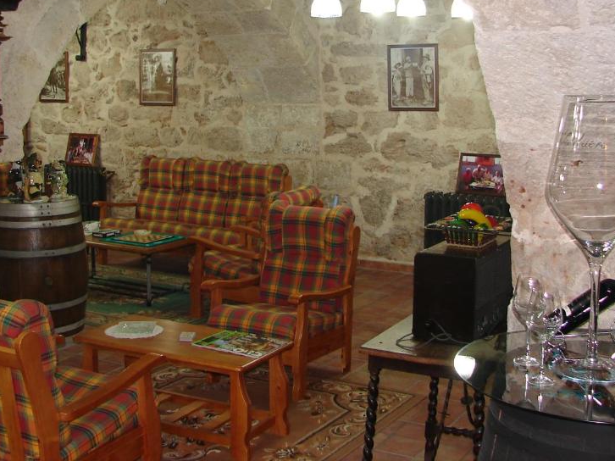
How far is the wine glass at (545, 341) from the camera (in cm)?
162.6
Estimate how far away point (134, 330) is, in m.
3.783
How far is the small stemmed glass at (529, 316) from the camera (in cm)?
169.7
